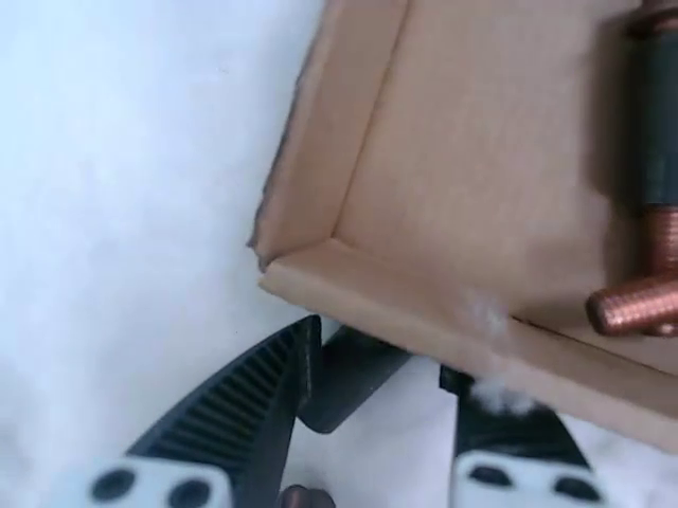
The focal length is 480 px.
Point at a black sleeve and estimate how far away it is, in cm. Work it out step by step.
Location: (355, 375)
Edges: (321, 352), (367, 398)
Apparent size = sqrt((367 - 321)**2 + (398 - 352)**2) = 65 px
Actual size ~ 1.7 cm
Distance from the camera = focal length * actual size / apparent size = 480 * 1.7 / 65 = 12.6 cm
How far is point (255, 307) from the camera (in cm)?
13.6
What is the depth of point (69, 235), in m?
0.148
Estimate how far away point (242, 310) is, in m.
0.137
